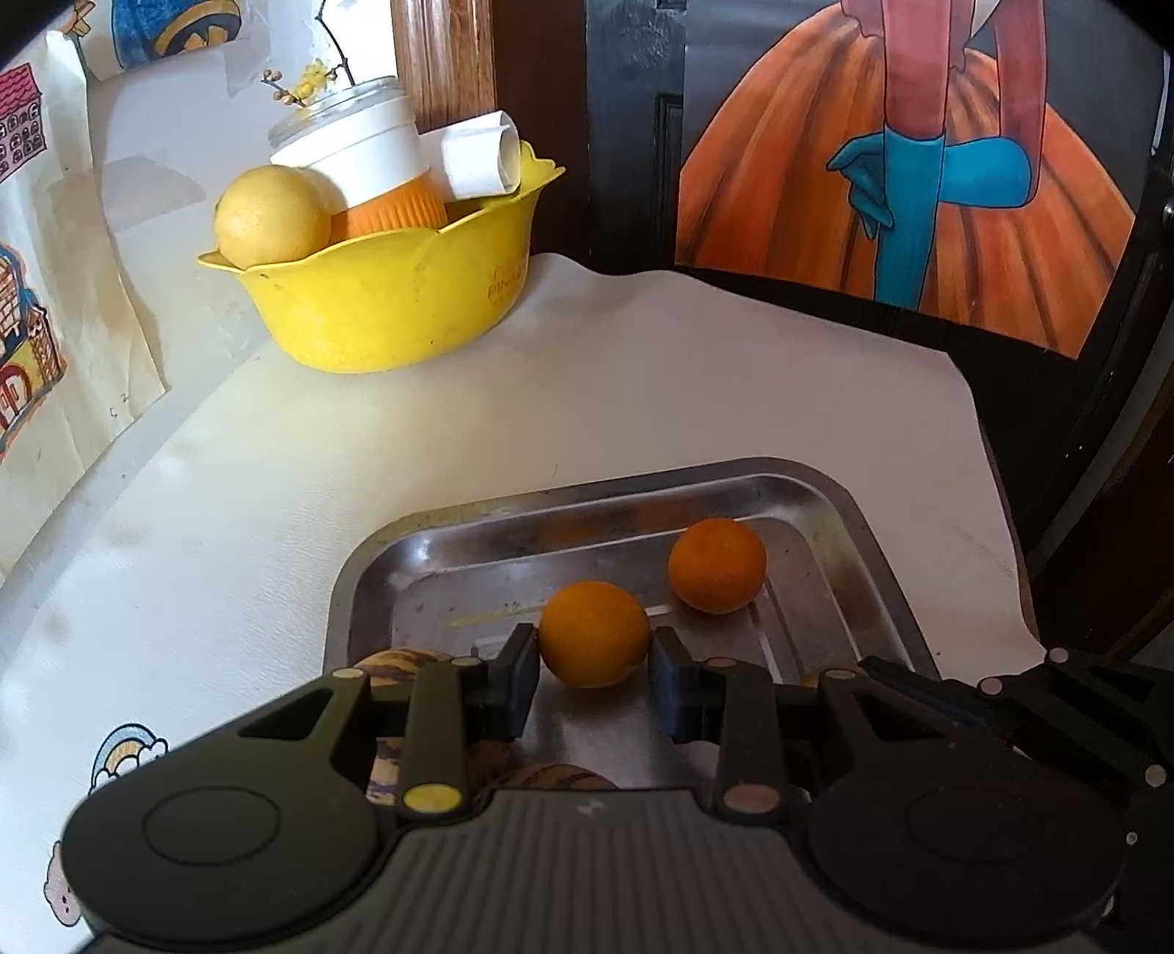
Q: Were the yellow fruit at (271, 216) and the small orange at (719, 558) swapped, would the camera then see the yellow fruit at (271, 216) to the left or right of the small orange at (719, 558)?
A: Right.
Q: Which way should the wrist shift in the image, right or left, to go from hovering above the yellow fruit at (271, 216) to hovering above the small orange at (719, 558)?
A: Right.
Q: If the gripper ignored the item closer to the image's bottom edge, which of the small orange at (719, 558) or the yellow fruit at (271, 216) would it pick?
A: The yellow fruit.
